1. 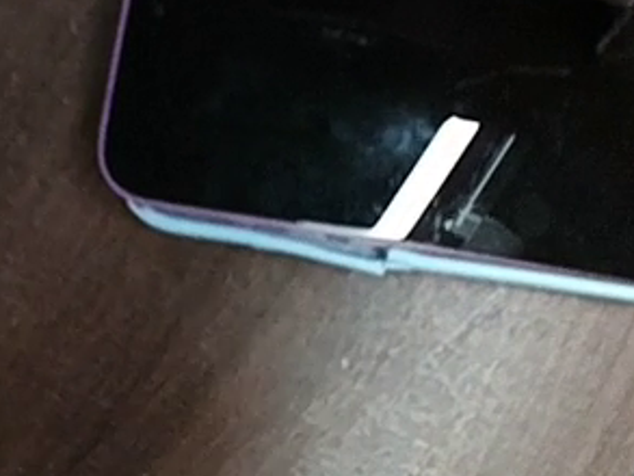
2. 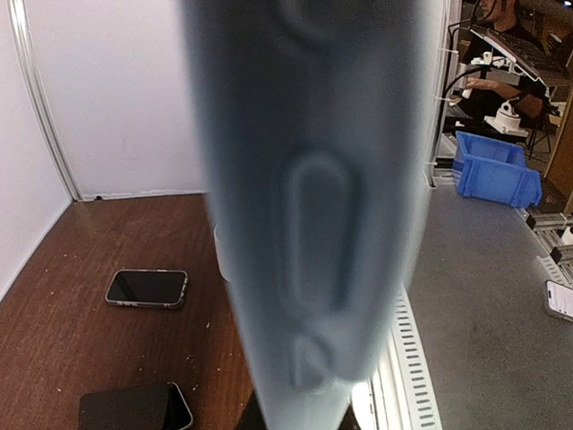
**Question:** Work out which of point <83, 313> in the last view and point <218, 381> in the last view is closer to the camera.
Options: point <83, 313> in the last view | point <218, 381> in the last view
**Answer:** point <218, 381> in the last view

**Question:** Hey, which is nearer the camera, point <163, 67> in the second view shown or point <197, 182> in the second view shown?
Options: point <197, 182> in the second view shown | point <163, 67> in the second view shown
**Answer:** point <163, 67> in the second view shown

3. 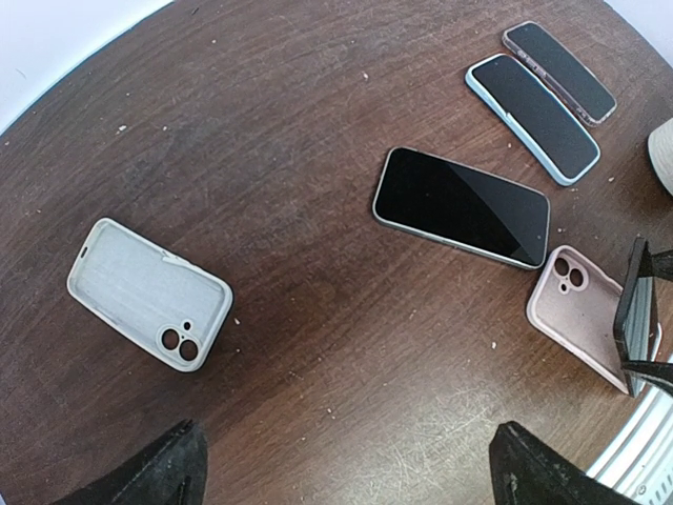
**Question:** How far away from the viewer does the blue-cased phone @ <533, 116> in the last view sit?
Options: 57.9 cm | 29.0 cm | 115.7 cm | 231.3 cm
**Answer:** 29.0 cm

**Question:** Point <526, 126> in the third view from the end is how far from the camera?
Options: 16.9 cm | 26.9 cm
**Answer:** 16.9 cm

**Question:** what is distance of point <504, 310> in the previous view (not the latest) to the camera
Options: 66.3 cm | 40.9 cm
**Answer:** 40.9 cm

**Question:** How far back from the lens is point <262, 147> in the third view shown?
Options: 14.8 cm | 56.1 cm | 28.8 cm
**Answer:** 28.8 cm

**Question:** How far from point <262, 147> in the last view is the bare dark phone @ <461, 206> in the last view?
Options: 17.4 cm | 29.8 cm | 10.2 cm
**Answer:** 17.4 cm

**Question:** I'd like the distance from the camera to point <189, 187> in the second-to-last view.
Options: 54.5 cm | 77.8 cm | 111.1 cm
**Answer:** 77.8 cm

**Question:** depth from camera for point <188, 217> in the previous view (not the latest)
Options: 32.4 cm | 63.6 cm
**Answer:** 63.6 cm

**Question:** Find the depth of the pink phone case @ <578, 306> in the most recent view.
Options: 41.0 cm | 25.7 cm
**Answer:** 25.7 cm

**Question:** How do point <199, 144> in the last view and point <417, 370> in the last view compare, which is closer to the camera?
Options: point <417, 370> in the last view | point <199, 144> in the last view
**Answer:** point <417, 370> in the last view

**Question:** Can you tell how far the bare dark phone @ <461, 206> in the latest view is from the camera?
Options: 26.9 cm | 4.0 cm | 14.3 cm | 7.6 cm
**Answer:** 26.9 cm

